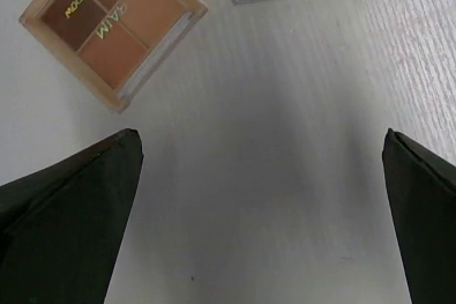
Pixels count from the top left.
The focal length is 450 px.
Question: What's the distance from the claw tips to the peach palette located at [110, 14]?
A. 2.7 inches B. 4.6 inches C. 7.9 inches
Answer: B.

